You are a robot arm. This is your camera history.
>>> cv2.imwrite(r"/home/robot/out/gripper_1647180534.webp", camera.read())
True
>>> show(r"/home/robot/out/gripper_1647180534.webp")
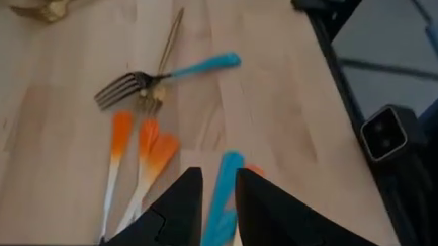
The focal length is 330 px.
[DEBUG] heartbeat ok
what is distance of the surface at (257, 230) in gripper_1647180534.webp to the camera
about 8.2 centimetres
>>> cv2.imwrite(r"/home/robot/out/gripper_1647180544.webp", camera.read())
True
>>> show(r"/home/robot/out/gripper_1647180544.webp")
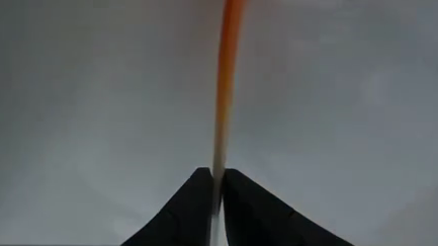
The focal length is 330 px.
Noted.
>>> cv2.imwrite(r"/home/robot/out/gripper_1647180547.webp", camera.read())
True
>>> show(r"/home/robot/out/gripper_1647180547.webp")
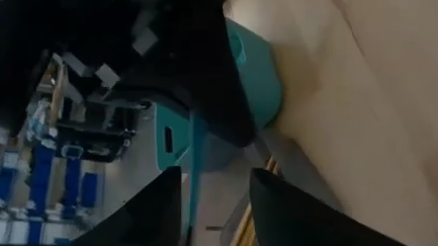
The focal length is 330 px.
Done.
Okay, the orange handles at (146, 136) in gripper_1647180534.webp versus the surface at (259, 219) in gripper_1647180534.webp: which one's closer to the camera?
the surface at (259, 219) in gripper_1647180534.webp
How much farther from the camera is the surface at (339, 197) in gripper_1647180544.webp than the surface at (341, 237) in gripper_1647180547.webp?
6.3 centimetres
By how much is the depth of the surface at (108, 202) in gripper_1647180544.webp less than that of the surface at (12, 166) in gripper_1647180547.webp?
368.5 centimetres
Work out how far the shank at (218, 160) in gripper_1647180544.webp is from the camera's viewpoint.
about 11.4 centimetres
